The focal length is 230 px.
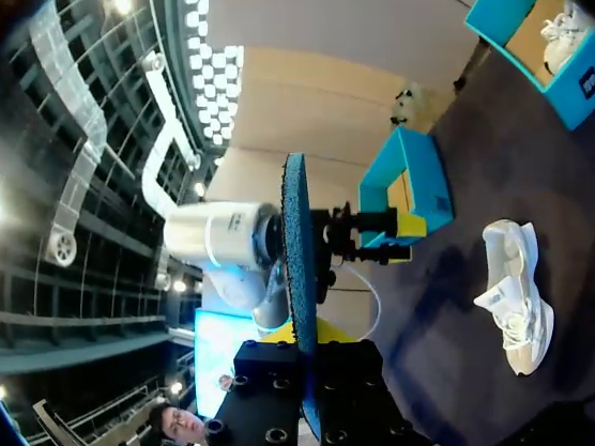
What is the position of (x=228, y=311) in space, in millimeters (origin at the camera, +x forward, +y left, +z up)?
(1879, 639, -800)

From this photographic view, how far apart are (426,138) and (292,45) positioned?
1072 mm

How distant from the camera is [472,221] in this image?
43.1 cm

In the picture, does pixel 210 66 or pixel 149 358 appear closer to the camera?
pixel 210 66

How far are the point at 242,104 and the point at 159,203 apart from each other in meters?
5.067

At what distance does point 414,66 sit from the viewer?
1.125 meters

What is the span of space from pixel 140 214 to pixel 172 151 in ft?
6.868

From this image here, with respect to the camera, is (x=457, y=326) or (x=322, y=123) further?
(x=322, y=123)

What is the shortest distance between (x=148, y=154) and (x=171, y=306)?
4878 mm

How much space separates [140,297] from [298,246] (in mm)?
7712

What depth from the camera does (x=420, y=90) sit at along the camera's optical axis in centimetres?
184.9

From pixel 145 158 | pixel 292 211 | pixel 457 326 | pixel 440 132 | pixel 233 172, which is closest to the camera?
pixel 292 211

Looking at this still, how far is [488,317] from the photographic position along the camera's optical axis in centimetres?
32.2

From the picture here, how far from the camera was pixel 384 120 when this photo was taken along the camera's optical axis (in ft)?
7.680

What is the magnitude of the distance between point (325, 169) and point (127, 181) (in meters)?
5.166

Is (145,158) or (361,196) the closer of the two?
(361,196)

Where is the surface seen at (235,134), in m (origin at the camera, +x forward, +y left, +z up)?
(2.225, 0.663, 0.954)

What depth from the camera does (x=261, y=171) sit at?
6.852ft

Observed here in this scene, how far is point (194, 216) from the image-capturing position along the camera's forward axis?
1.038 feet

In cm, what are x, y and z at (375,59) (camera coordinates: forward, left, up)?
(112.9, -48.6, 108.8)

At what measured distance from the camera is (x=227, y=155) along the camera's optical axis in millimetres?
2157

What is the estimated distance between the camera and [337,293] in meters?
2.012

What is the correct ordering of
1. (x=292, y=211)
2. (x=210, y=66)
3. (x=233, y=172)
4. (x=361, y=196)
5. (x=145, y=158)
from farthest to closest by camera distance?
1. (x=145, y=158)
2. (x=210, y=66)
3. (x=233, y=172)
4. (x=361, y=196)
5. (x=292, y=211)
